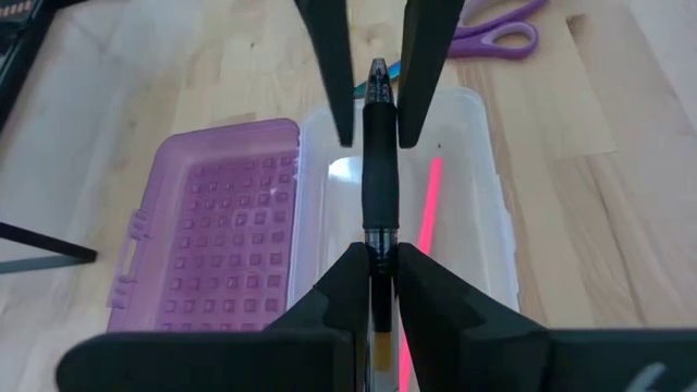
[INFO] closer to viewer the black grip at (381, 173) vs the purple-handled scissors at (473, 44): The black grip.
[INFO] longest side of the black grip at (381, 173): 3.7 cm.
